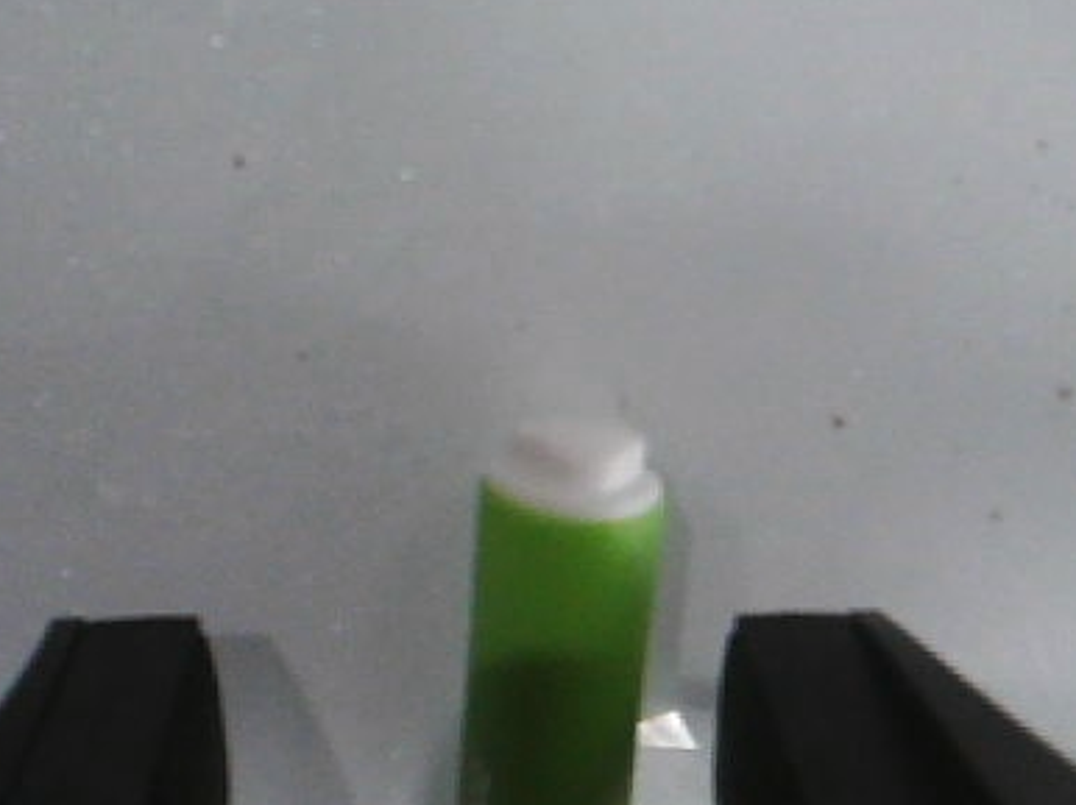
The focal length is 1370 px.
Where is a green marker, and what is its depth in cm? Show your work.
Pixel: (572, 497)
Edge pixels: (465, 733), (634, 746)
Size in the image = sqrt((634 - 465)^2 + (746 - 733)^2) = 169 px
Physical size: about 1.5 cm
Distance from the camera = focal length * physical size / size in the image = 1370 * 1.5 / 169 = 12.2 cm
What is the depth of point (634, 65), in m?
0.118
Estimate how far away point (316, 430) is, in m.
0.124
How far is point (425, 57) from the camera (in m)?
0.118
